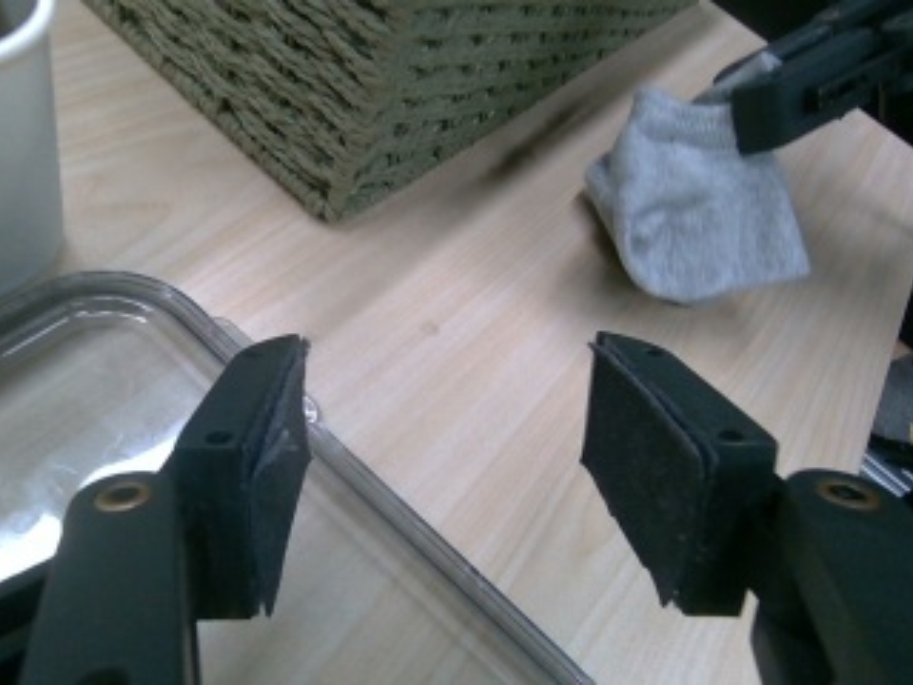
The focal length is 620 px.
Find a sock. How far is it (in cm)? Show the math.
Position in the image: (691, 204)
Edges: (674, 97), (722, 291)
Span in the image = √((722 − 674)² + (291 − 97)²) = 200 px
Real span ≈ 6.9 cm
Depth = focal length × real span ÷ span in the image = 620 × 6.9 ÷ 200 = 21.4 cm
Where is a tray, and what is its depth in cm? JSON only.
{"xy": [38, 401], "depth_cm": 15.4}
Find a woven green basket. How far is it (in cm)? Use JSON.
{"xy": [352, 89], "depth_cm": 17.3}
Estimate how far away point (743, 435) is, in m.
0.072
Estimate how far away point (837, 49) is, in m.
0.179
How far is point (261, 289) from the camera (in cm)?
19.3
